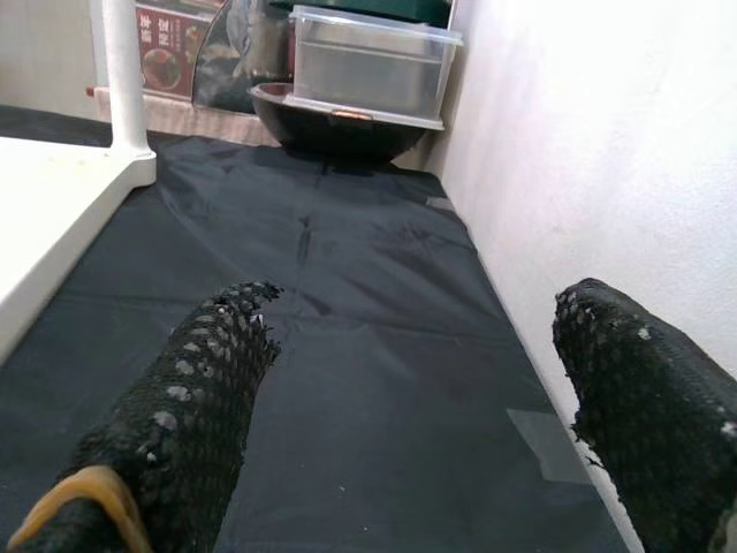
**Estimate the distance from the camera to the point at (147, 272). A rough figure will do.**
around 39 centimeters

**How far off is the point at (522, 225) from whoever took this picture? A rough figure will do.**
around 44 centimeters

**How far is the point at (341, 517) from me, looking through this camera? A rough figure will do.**
around 22 centimeters

**Work out whether the point at (370, 229) or the point at (316, 127) is the more distant one.**
the point at (316, 127)

**I'd like the distance from the camera to the point at (318, 67). A rough figure will do.**
around 77 centimeters

**Find the depth of the point at (541, 386). A rough figure will do.**
around 34 centimeters

**What's the length of the vector from the point at (316, 127) to the point at (341, 517)? A rough figure will do.**
around 70 centimeters

